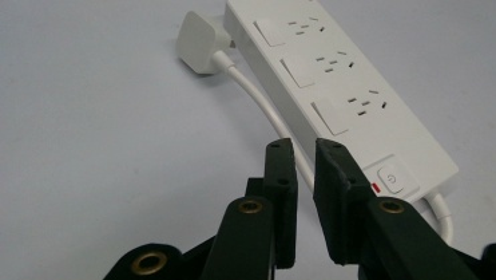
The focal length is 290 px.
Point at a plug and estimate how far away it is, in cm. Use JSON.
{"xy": [203, 38], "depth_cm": 20.7}
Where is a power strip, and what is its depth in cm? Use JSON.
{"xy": [337, 102], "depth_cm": 21.1}
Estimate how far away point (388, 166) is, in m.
0.19
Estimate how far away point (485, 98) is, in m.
0.30
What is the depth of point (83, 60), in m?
0.21
